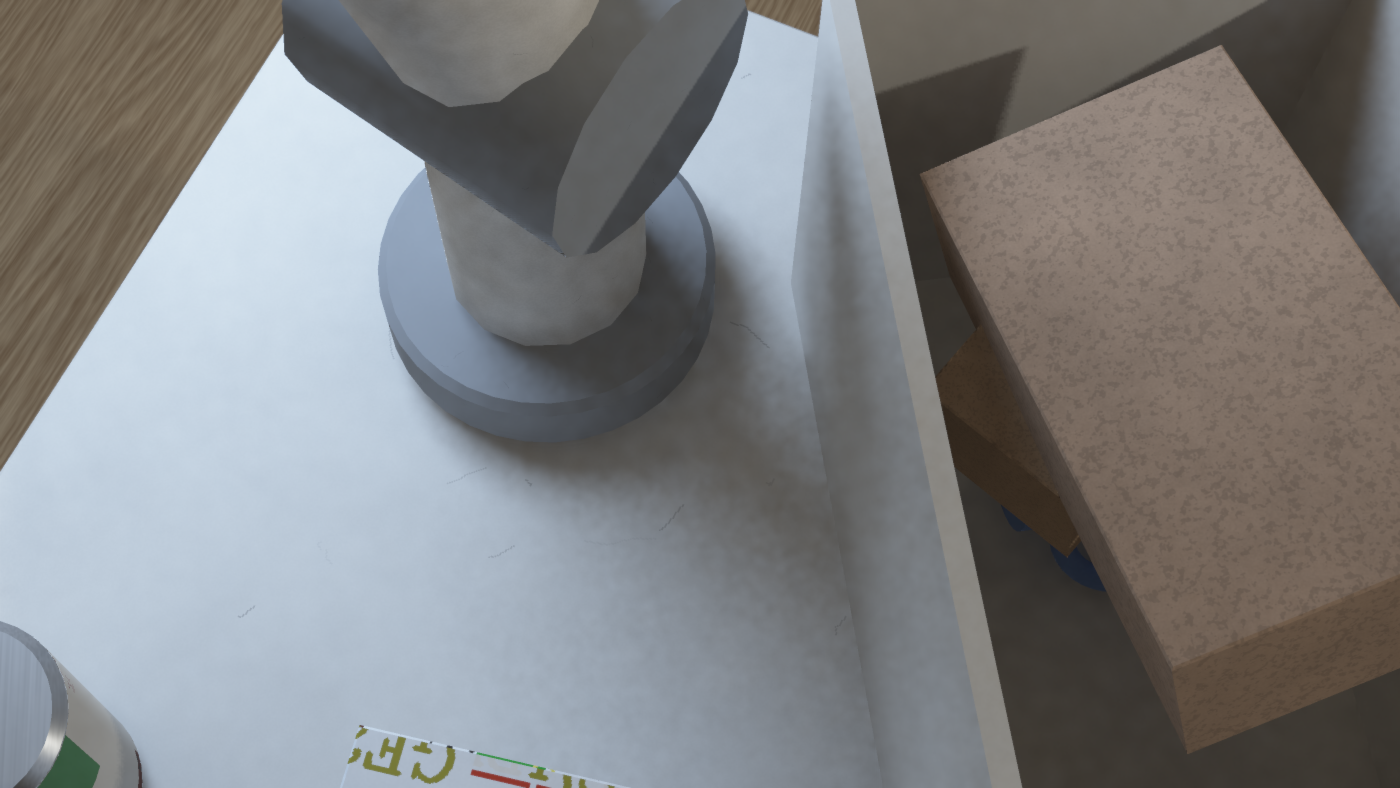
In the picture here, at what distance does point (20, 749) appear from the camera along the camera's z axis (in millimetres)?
654

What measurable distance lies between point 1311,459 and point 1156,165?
11.8 centimetres

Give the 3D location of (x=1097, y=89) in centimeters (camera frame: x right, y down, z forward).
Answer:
(14.8, -11.3, 72.7)

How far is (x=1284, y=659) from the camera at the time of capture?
0.55 meters

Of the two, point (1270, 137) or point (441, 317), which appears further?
point (441, 317)

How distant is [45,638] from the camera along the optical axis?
78.4cm

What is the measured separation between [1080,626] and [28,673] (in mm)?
401

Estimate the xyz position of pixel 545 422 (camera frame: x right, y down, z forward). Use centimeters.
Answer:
(-6.3, 1.2, 79.8)

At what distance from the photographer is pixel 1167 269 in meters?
0.60

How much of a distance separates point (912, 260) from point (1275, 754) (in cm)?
24.9

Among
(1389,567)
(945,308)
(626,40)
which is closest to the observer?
(1389,567)

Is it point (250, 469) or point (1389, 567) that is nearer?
point (1389, 567)

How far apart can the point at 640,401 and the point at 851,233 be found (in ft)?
0.56

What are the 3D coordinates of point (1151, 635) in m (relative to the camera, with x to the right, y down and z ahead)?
(0.126, 0.068, 0.547)

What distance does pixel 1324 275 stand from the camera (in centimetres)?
58.7

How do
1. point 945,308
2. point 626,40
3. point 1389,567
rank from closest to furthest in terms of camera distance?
1. point 1389,567
2. point 626,40
3. point 945,308

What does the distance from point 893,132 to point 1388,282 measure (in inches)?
7.33

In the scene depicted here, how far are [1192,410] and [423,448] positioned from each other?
0.36 meters

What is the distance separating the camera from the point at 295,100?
89.0cm

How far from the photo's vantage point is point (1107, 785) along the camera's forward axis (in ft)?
2.50

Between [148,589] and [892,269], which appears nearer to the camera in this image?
[892,269]

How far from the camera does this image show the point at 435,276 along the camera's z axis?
32.03 inches

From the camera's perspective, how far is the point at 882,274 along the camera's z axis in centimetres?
61.4
